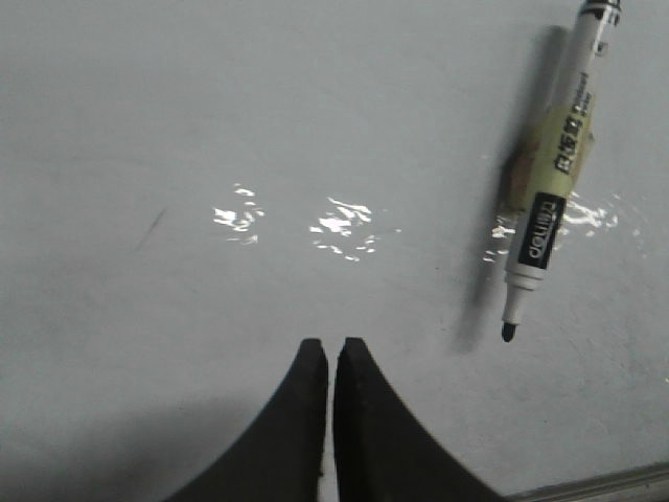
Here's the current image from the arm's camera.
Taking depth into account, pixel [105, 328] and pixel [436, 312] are 4.9 in apart.
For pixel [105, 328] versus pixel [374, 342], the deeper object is pixel [374, 342].
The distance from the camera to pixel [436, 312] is 8.4 in.
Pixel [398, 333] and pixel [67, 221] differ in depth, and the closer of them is pixel [67, 221].
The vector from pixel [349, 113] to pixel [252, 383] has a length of 4.2 in.
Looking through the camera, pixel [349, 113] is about 7.6 in away.
